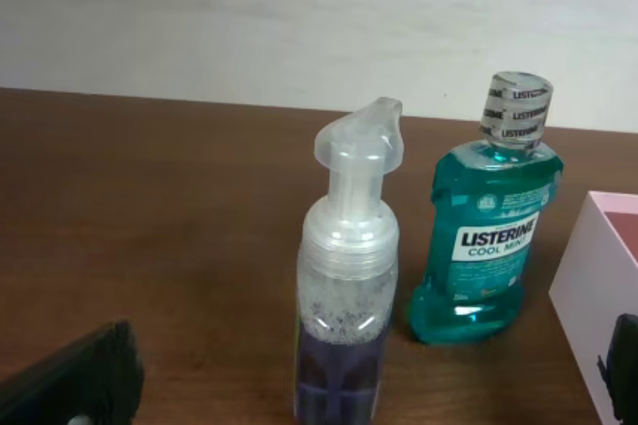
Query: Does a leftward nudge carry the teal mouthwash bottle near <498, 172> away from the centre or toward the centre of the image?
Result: Toward the centre
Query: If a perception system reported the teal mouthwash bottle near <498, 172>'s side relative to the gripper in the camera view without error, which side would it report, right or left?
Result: Right
